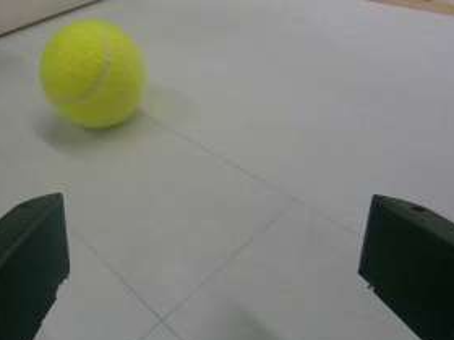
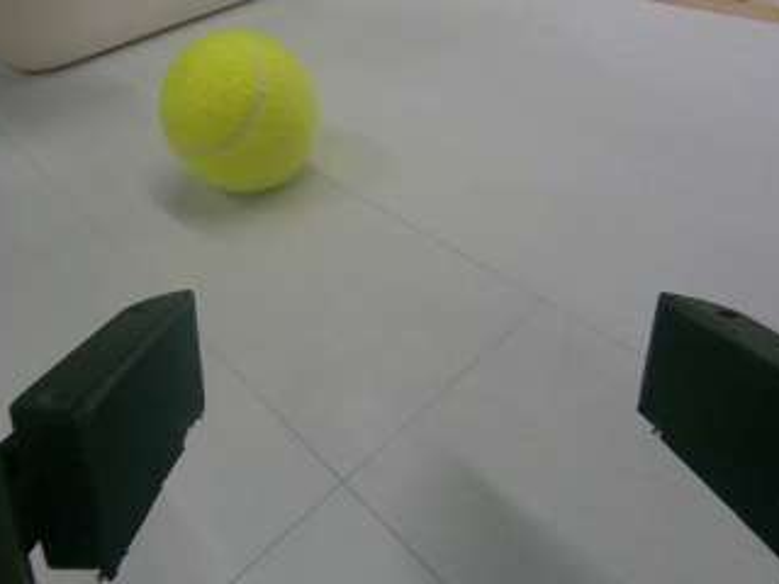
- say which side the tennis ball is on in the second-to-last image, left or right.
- Left
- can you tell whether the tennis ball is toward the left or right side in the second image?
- Left
